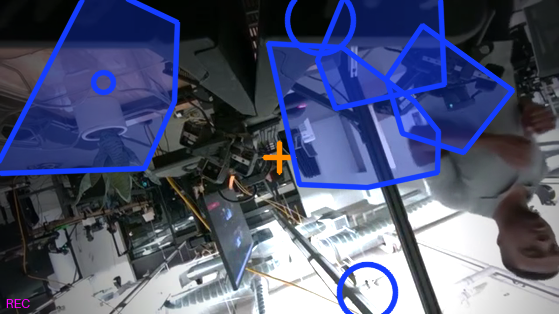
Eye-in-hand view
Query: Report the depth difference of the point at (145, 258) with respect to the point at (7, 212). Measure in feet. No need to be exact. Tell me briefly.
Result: The point at (145, 258) sits 4 feet further back.
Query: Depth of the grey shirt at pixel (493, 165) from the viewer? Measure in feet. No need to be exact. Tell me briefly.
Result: Somewhere near 3 feet.
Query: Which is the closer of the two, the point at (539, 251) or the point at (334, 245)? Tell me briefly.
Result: It's the point at (539, 251).
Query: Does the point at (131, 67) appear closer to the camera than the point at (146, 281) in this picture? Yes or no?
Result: yes
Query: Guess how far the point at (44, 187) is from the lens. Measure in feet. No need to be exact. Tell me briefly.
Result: It's 13 feet away.
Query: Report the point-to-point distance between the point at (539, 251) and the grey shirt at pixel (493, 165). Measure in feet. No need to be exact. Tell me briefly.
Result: It's about 1 foot.
